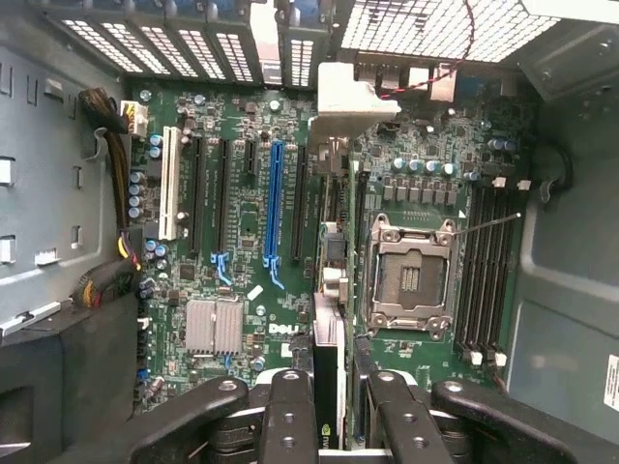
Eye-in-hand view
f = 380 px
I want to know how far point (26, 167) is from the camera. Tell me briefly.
Estimated at 19.7 centimetres.
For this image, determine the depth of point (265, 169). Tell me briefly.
Maybe 30.3 centimetres.
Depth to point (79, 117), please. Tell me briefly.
Roughly 24.0 centimetres.
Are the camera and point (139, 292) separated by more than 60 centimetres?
no
